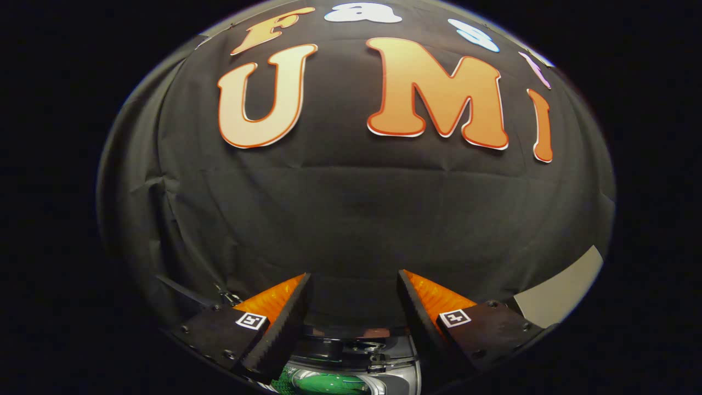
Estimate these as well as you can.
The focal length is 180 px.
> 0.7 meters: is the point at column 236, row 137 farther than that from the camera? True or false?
False
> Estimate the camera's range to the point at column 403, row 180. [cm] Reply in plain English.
The estimated depth of the point at column 403, row 180 from the camera is 36.0 centimeters.
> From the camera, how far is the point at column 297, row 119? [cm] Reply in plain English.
Relative to the camera, the point at column 297, row 119 sits at a depth of 33.1 centimeters.
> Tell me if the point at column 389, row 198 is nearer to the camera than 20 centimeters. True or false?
False
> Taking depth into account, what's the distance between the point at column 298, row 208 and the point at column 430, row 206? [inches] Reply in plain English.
Between the point at column 298, row 208 and the point at column 430, row 206, the distance is 12.1 inches.
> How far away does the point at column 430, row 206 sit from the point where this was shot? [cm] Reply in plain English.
The camera is separated from the point at column 430, row 206 by 37.6 centimeters.
